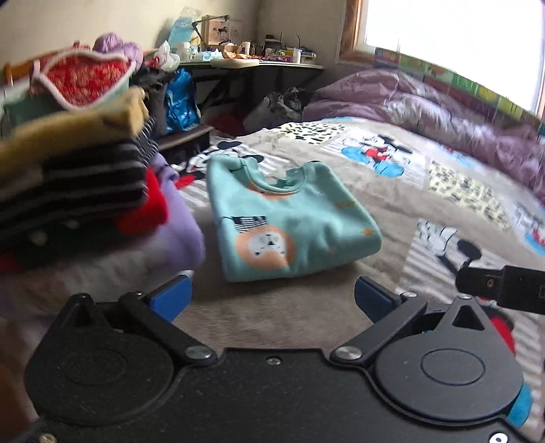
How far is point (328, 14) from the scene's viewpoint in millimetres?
1288

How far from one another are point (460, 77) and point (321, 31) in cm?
97.9

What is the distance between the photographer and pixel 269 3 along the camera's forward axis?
144.7cm

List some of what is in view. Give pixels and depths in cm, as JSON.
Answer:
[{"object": "blue bag", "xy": [181, 102], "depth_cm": 94.1}, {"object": "cluttered dark table", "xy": [284, 66], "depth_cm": 125.1}, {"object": "crumpled purple duvet", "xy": [443, 112], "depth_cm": 101.2}, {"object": "Mickey Mouse blanket", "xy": [443, 191], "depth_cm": 53.2}]

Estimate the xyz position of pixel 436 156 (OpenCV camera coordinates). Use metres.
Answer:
(0.599, -0.232, 0.775)

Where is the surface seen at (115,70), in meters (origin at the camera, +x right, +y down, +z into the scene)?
(-0.503, -0.474, 0.588)

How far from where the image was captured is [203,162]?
50.4cm

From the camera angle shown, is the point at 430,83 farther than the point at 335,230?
Yes

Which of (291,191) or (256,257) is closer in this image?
(256,257)

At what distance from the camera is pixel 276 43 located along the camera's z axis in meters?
1.52

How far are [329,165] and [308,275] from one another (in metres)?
0.34

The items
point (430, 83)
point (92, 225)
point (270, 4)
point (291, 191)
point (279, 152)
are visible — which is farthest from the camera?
point (270, 4)

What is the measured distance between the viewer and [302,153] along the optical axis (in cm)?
59.3

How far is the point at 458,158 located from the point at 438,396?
1104 millimetres

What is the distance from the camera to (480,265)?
31.5cm

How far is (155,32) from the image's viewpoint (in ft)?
3.40

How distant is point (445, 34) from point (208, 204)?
68.31 inches

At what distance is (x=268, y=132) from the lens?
0.69 m
